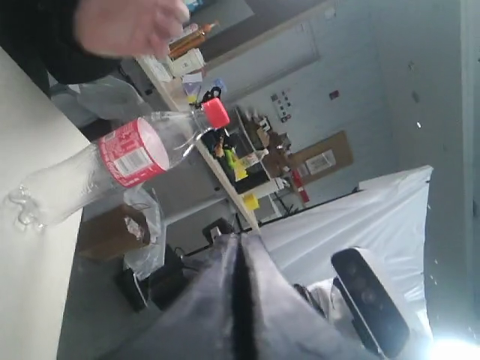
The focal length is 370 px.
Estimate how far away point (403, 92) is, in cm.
356.1
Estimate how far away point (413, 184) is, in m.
1.730
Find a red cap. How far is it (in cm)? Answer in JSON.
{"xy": [214, 109], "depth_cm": 37.2}
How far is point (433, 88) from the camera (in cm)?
307.9
